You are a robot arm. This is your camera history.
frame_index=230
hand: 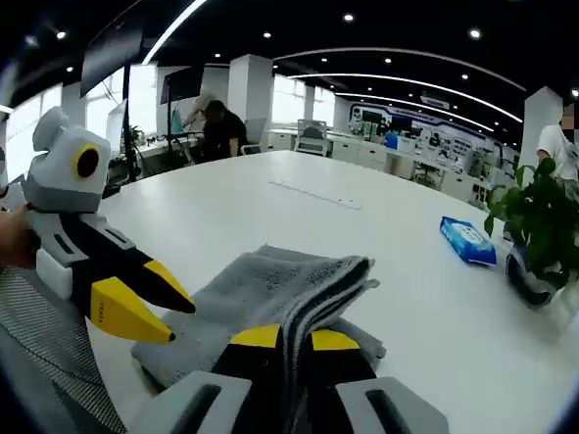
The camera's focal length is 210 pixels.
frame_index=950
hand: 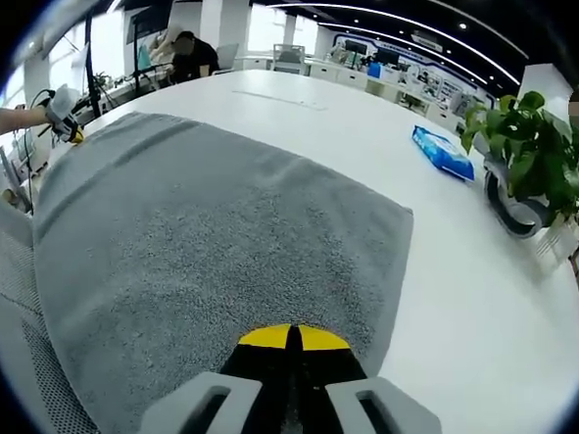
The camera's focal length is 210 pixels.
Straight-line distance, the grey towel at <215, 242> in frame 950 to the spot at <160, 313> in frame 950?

0.2 feet

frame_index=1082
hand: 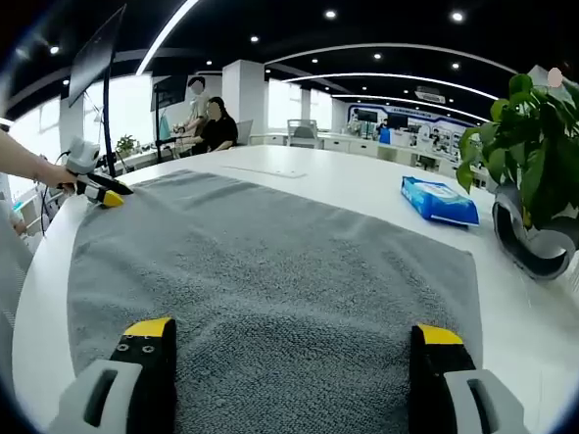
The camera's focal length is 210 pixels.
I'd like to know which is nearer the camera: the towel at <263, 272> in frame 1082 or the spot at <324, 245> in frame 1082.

The towel at <263, 272> in frame 1082

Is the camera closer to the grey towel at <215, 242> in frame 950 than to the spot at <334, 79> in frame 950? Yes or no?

Yes

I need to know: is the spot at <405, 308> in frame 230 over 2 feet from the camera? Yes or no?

No

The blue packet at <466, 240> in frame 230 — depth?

1.1 feet

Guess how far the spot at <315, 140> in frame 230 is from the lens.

9.1 feet

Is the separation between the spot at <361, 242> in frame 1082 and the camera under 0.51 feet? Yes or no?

No

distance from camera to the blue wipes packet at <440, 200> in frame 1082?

0.8 feet

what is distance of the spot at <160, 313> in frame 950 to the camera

0.3 feet

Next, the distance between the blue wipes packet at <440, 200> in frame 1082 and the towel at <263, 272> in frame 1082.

0.9 feet

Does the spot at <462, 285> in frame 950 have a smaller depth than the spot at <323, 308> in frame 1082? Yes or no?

No

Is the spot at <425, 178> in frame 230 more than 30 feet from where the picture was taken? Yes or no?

No

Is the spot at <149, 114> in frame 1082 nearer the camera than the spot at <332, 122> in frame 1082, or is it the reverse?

The spot at <149, 114> in frame 1082

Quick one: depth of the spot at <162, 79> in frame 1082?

4.6 feet

